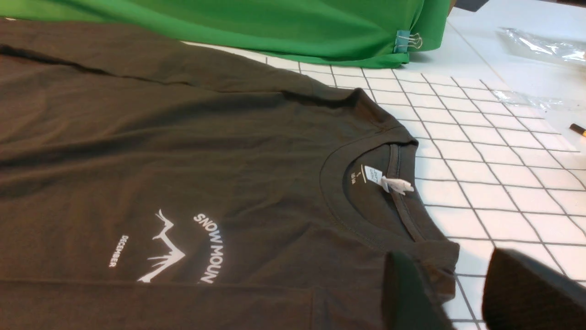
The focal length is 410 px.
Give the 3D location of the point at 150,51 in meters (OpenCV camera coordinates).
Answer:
(-0.191, -0.154, 0.528)

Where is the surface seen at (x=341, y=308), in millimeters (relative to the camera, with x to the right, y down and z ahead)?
(26, 88, 268)

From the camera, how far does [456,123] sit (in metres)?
0.494

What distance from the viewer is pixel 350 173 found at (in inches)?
15.16

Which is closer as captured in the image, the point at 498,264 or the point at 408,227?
the point at 498,264

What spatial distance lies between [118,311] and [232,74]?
0.321 metres

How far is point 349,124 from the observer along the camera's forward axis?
45.5 centimetres

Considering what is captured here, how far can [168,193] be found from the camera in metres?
0.339

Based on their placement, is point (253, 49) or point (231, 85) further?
point (253, 49)

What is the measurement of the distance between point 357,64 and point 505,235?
0.340m

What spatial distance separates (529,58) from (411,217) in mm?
544

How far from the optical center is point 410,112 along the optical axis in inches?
19.79

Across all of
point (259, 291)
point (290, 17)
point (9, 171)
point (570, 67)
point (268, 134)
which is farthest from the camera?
point (570, 67)

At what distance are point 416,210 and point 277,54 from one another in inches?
13.41

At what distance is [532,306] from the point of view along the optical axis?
0.089 m

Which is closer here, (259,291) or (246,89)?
(259,291)

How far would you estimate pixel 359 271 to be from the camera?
0.296 meters

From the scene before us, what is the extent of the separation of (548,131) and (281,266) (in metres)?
0.396

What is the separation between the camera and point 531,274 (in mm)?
93

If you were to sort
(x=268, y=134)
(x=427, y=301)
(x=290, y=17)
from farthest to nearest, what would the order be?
(x=290, y=17)
(x=268, y=134)
(x=427, y=301)

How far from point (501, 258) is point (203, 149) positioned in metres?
0.327

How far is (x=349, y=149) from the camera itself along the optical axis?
1.363 ft

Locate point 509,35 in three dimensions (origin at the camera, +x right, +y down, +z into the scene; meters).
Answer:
(0.413, -0.272, 0.830)
